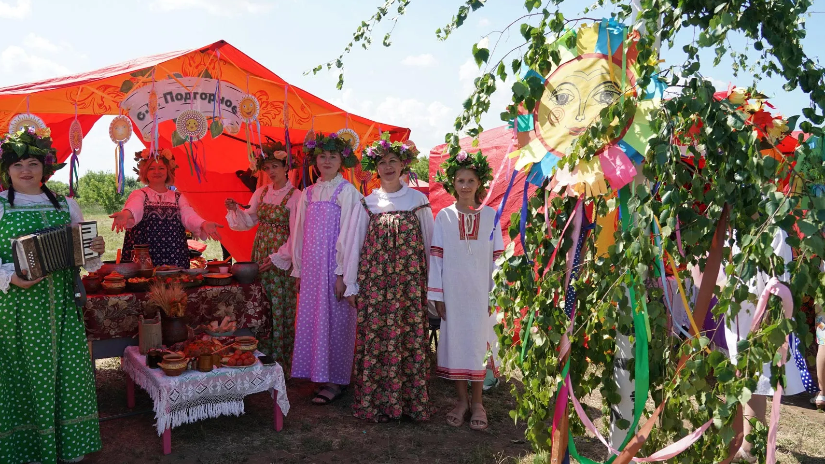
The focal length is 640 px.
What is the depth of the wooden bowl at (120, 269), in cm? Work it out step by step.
Endpoints: (96, 271), (139, 269)
Actual span ≈ 35.7 cm
Apparent span = √((139 − 96)² + (271 − 269)²) = 43 px
Depth = focal length × actual span ÷ apparent span = 640 × 35.7 ÷ 43 = 531.3 cm
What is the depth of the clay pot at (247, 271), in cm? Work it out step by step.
Endpoints: (231, 272), (259, 272)
Actual span ≈ 24.5 cm
Apparent span = 259 − 231 = 28 px
Depth = focal length × actual span ÷ apparent span = 640 × 24.5 ÷ 28 = 560.0 cm
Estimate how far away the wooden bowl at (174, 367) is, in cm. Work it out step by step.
Endpoints: (157, 364), (187, 361)
Actual span ≈ 20.1 cm
Apparent span = √((187 − 157)² + (364 − 361)²) = 30 px
Depth = focal length × actual span ÷ apparent span = 640 × 20.1 ÷ 30 = 428.8 cm
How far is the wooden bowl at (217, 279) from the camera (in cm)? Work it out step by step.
Endpoints: (204, 278), (233, 278)
Actual span ≈ 24.9 cm
Apparent span = 233 − 204 = 29 px
Depth = focal length × actual span ÷ apparent span = 640 × 24.9 ÷ 29 = 549.5 cm
